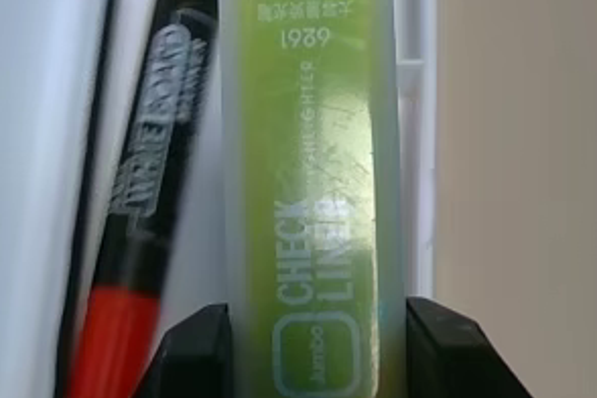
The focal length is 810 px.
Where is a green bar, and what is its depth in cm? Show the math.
Pixel: (303, 179)
Edge pixels: (231, 283), (402, 281)
Span in the image = √((402 − 231)² + (283 − 281)²) = 171 px
Actual span ≈ 2.4 cm
Distance = focal length × actual span ÷ span in the image = 810 × 2.4 ÷ 171 = 11.4 cm
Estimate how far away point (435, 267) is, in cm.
19.8
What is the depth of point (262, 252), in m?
0.113
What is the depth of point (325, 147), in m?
0.114
